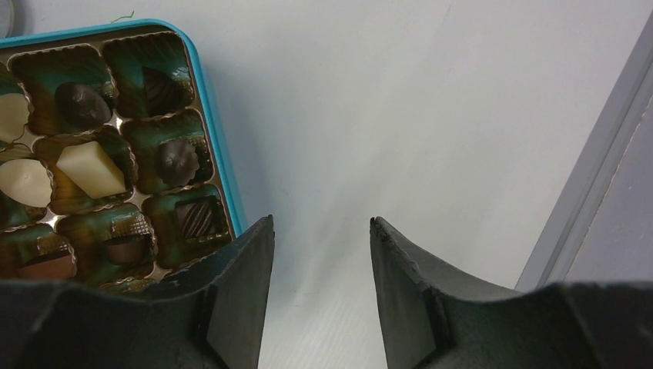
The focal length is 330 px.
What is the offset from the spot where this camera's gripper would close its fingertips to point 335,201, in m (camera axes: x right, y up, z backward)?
(0.010, 0.005, -0.101)

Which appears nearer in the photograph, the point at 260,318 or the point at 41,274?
the point at 260,318

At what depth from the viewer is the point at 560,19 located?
29.2 centimetres

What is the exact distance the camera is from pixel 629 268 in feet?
0.997

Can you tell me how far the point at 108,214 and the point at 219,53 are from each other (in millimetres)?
129

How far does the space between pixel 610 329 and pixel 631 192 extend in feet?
1.345

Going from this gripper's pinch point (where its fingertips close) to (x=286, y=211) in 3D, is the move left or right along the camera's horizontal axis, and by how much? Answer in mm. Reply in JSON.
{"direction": "left", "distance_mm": 26}

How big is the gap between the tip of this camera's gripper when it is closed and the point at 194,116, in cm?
10.2

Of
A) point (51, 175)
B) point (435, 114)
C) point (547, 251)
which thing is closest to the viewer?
point (51, 175)

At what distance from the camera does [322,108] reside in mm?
249

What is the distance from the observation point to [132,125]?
18.4 cm

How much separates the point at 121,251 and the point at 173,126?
8.1 centimetres

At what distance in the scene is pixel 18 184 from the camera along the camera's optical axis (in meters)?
0.187

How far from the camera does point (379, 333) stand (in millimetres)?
258

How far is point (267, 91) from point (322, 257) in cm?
12.9

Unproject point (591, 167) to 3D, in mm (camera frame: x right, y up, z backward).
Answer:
(252, 17, -312)

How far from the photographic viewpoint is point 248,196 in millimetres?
238

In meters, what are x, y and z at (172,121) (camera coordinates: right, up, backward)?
(-0.088, 0.038, -0.192)

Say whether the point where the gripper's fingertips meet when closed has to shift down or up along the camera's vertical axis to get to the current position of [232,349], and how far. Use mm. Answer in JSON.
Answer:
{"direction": "down", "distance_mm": 23}

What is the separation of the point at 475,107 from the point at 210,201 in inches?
8.67

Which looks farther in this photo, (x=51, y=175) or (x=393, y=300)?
(x=51, y=175)

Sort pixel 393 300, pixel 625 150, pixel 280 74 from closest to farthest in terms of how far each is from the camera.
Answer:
1. pixel 393 300
2. pixel 280 74
3. pixel 625 150

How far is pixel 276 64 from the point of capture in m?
0.242

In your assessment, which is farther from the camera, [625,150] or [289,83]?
[625,150]

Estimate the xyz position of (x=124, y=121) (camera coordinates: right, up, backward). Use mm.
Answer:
(-109, 35, -179)

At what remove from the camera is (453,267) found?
0.283ft

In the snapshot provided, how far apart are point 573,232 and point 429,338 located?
333 millimetres
